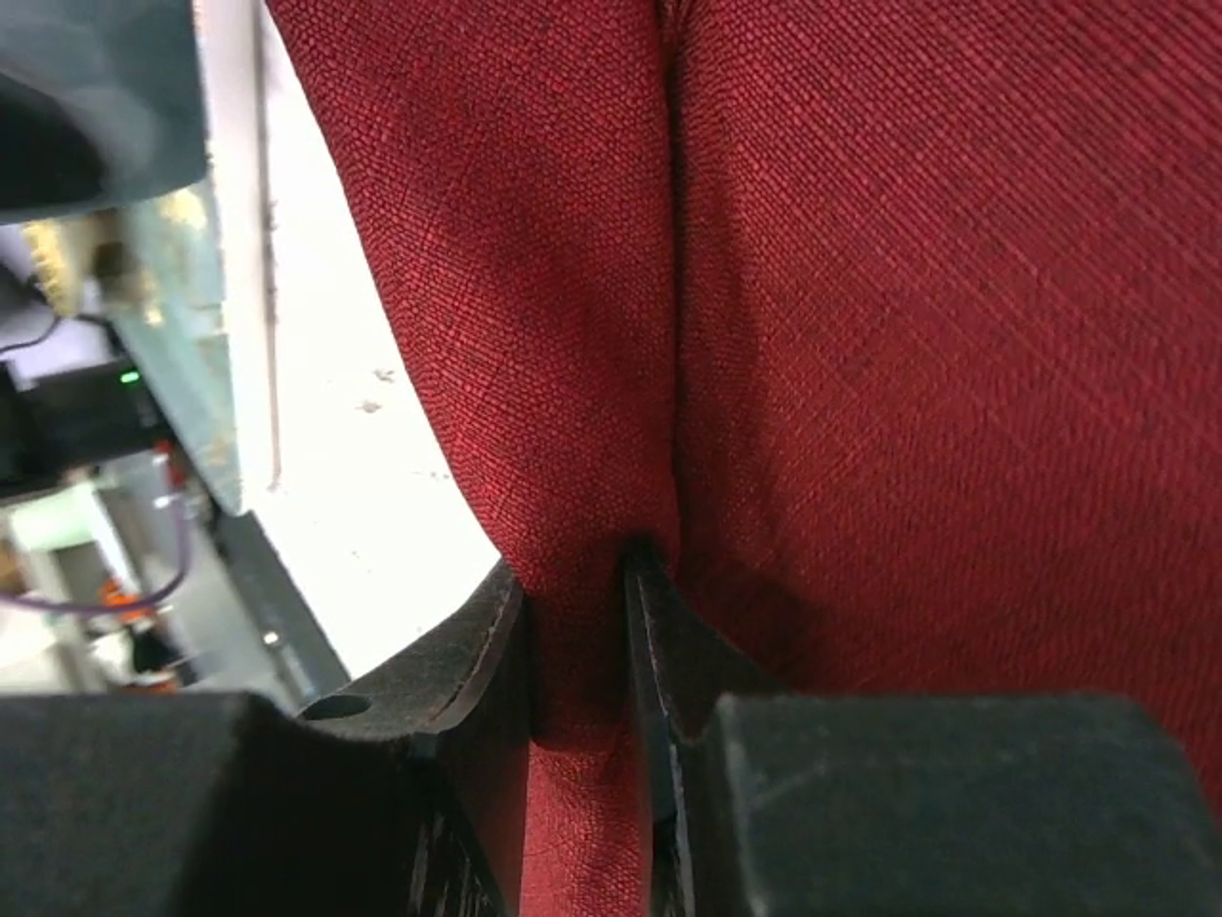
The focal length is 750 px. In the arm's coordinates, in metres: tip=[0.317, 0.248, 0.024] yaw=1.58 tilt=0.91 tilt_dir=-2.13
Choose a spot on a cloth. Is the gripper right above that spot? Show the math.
Cloth: pixel (829, 297)
Where the gripper would land: (618, 545)
Error right in the image ≈ 0.044 m
Error up in the image ≈ 0.059 m
Image right, in the arm's axes = (cos(yaw), sin(yaw)) = (cos(1.58), sin(1.58)) = (-0.009, 1.000)
Image up, in the arm's axes = (-sin(yaw), cos(yaw)) = (-1.000, -0.009)
Move = error right * image right + error up * image up = 0.044 * (-0.009, 1.000) + 0.059 * (-1.000, -0.009) = (-0.059, 0.043) m
New position = tip + move = (0.317, 0.248) + (-0.059, 0.043) = (0.258, 0.291) m
Distance to move = sqrt((-0.059)^2 + 0.043^2) = 0.073 m
Lined up (within 0.02 m)? 0.073 >= 0.02, so no
